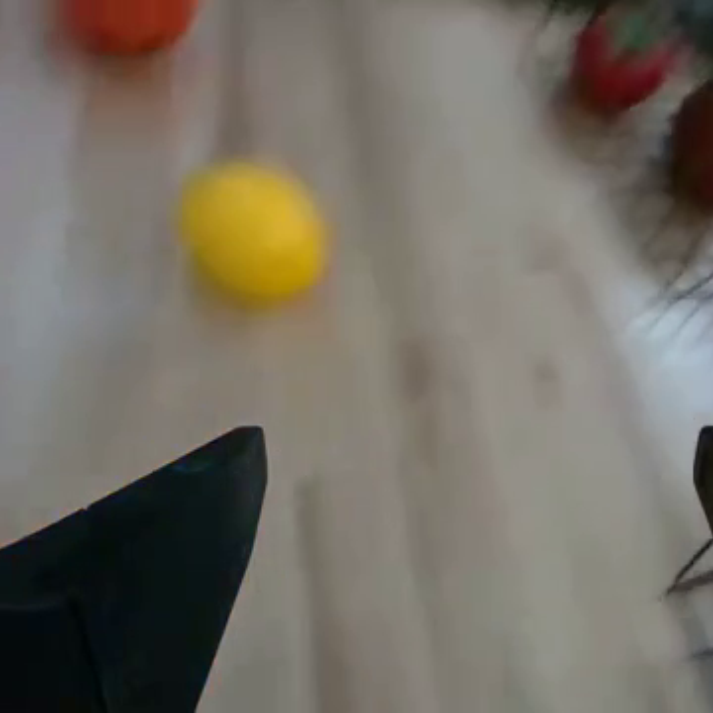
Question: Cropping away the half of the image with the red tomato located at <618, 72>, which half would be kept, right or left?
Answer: Left

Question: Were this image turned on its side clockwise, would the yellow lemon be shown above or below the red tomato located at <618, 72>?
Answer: Above

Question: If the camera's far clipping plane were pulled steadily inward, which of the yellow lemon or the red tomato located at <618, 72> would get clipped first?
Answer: The red tomato

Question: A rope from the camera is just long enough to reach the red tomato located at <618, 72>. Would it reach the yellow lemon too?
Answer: Yes

